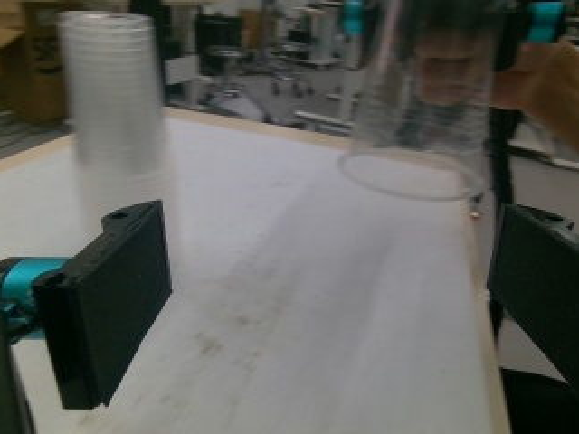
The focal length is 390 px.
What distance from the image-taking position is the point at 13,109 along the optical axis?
94.97 inches

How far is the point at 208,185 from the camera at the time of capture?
0.46 metres

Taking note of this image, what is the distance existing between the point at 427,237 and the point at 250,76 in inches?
154.31

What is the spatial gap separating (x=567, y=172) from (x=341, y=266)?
2.94 m

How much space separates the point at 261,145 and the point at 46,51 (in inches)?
87.08

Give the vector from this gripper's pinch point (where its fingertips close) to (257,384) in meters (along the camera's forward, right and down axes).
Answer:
(0.122, -0.030, 0.093)

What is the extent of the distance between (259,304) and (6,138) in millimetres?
2479

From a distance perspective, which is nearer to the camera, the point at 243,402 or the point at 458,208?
the point at 243,402

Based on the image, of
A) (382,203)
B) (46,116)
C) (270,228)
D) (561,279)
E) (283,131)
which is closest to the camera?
(561,279)

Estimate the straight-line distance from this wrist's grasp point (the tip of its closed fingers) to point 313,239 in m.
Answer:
0.27

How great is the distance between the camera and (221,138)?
2.011ft

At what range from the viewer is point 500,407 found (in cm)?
23.5

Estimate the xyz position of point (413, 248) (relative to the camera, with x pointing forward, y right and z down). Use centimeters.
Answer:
(38.4, 12.2, 3.1)

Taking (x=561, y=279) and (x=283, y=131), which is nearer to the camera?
(x=561, y=279)

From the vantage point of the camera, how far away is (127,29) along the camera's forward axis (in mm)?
233

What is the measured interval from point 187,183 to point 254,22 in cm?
398.8

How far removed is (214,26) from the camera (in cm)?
335.5

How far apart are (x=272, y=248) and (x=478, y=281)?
7.36 inches

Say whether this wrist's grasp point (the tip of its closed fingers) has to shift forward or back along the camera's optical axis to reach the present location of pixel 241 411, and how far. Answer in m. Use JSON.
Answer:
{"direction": "forward", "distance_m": 0.105}

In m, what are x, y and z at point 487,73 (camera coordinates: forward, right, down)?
(0.153, 0.078, -0.057)

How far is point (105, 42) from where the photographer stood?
0.752ft

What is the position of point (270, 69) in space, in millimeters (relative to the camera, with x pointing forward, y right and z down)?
(4229, -205, -1588)

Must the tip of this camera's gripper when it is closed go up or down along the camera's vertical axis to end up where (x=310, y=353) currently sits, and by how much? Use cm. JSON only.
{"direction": "down", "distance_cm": 8.3}

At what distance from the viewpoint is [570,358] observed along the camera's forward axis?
7.4cm

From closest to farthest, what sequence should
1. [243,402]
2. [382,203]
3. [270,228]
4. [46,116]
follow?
[243,402], [270,228], [382,203], [46,116]

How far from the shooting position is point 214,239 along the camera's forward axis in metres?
0.36

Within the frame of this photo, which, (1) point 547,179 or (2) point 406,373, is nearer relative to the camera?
(2) point 406,373
